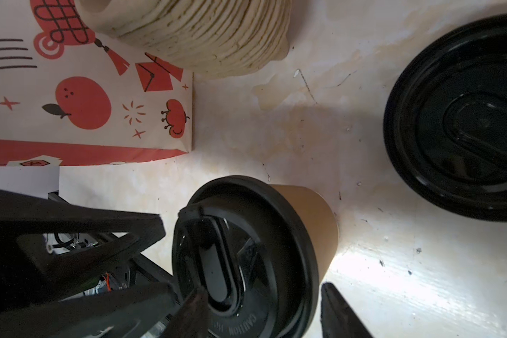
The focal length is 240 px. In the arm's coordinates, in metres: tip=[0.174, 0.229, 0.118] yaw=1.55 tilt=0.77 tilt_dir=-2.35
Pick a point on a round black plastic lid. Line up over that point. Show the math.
Round black plastic lid: at (245, 264)
Going straight down, the gripper lands at: (274, 293)
Error right in the image ~ -0.015 m
Error up in the image ~ 0.009 m
Image right, in the arm's axes = (cos(yaw), sin(yaw)) = (cos(1.55), sin(1.55)) = (0.021, 1.000)
Image up, in the arm's axes = (-sin(yaw), cos(yaw)) = (-1.000, 0.021)
Move = error right * image right + error up * image up = -0.015 * (0.021, 1.000) + 0.009 * (-1.000, 0.021) = (-0.009, -0.015) m
Target = tip + move = (0.174, 0.229) + (-0.009, -0.015) = (0.165, 0.214) m
Distance to move = sqrt((-0.009)**2 + (-0.015)**2) = 0.017 m
Lined up to begin with (within 0.02 m)? 0.017 < 0.02, so yes
